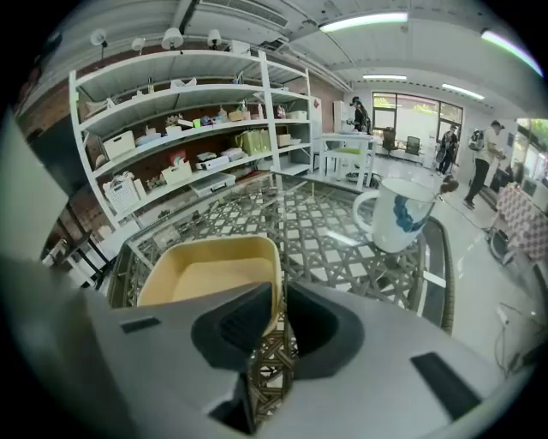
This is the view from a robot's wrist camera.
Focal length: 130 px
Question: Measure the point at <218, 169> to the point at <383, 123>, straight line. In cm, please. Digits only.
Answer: 646.1

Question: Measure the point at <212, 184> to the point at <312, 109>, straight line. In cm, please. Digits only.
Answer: 233.0

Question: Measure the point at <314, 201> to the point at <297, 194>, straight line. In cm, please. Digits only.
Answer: 6.6

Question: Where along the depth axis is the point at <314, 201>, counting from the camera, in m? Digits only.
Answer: 0.324

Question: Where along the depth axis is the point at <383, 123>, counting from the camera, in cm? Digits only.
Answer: 372.9

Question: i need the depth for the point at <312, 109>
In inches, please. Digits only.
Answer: 78.7

